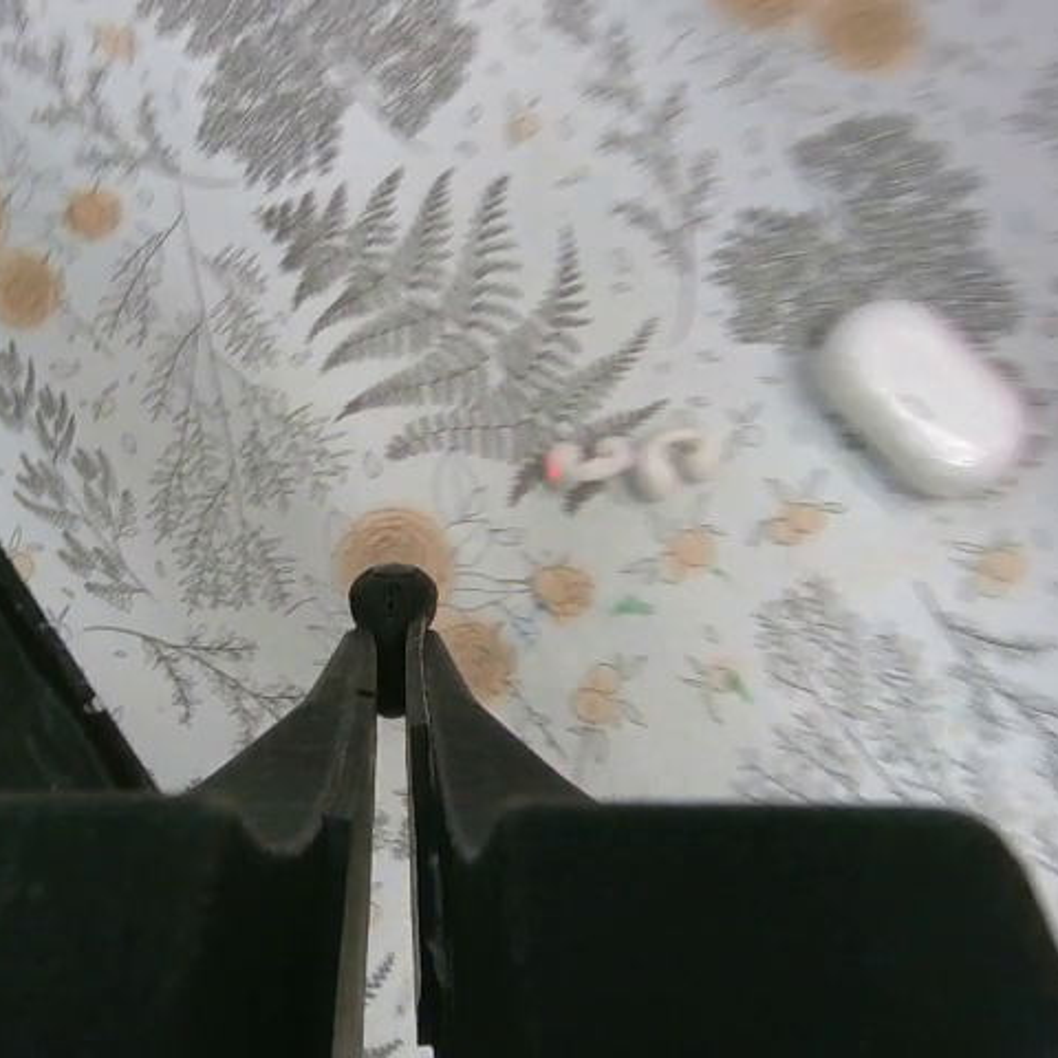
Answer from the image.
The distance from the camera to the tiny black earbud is 5.9 inches.
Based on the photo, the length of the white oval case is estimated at 2.6 inches.
